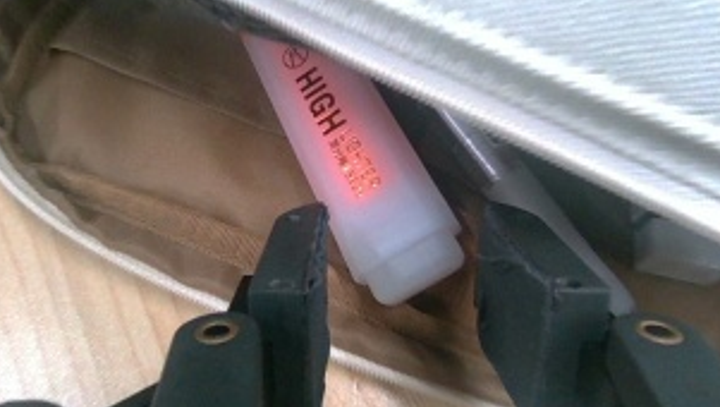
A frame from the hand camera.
| the highlighter at pixel (355,173) observed depth | 96 millimetres. |
| the pouch at pixel (125,118) camera depth | 138 millimetres. |
| pixel (383,369) camera distance | 117 millimetres. |
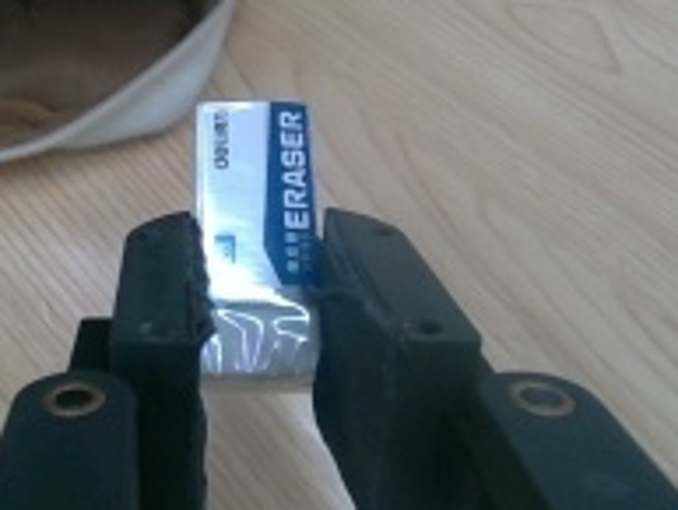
| pixel (40,335) observed depth | 149 millimetres. |
| pixel (591,54) camera depth | 196 millimetres. |
| pixel (465,342) camera distance | 76 millimetres. |
